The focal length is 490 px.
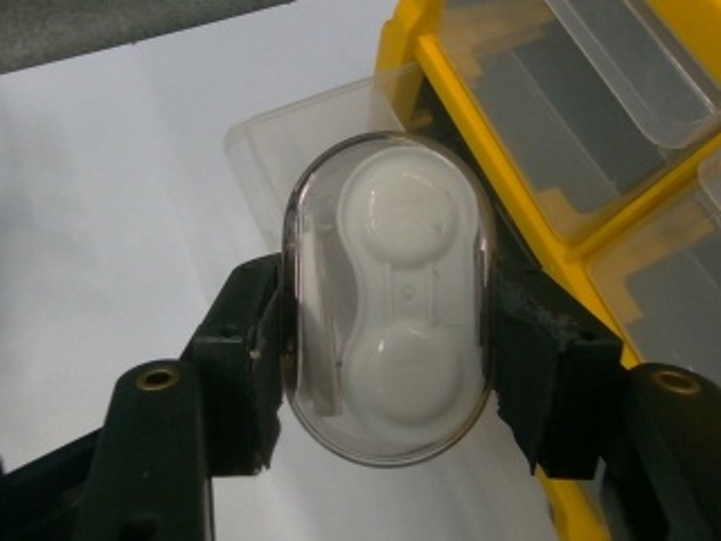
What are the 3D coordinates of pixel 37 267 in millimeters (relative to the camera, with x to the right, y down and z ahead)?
(-199, -2, 290)

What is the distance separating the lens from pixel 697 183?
13.5cm

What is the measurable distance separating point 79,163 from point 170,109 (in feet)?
0.237

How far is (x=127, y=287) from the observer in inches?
11.49

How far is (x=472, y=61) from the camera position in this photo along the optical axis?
21.0cm

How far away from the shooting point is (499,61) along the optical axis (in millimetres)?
197

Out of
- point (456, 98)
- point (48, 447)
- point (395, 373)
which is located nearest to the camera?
point (395, 373)

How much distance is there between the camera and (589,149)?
16.7 cm

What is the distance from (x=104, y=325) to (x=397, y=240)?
25.7cm

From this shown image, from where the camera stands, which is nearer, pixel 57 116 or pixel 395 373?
pixel 395 373

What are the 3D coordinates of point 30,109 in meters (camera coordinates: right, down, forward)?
(-0.233, -0.114, 0.331)

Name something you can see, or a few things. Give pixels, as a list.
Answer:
- clear drawer (282, 143)
- clear oval case (388, 298)

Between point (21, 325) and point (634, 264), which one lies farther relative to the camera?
point (21, 325)

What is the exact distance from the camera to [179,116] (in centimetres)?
34.2

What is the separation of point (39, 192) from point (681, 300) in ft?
1.151

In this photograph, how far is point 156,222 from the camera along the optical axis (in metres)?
0.310

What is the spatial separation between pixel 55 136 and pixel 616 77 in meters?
0.342

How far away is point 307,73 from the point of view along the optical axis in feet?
1.202
